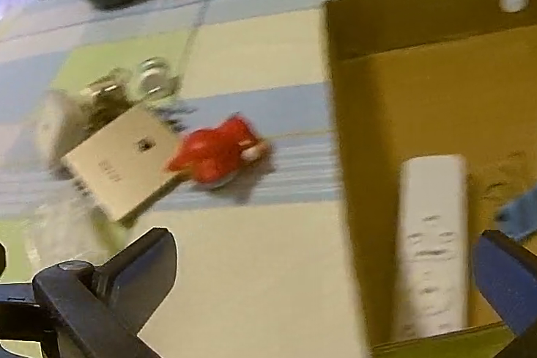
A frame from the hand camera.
> Once the picture is given a quarter turn to the left, is the red toy positioned lower or higher than the white remote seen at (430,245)?
(1) lower (2) higher
(1)
> If a cover slid in from the right edge of the image, would the white remote be hidden after or before the red toy?
(1) before (2) after
(1)
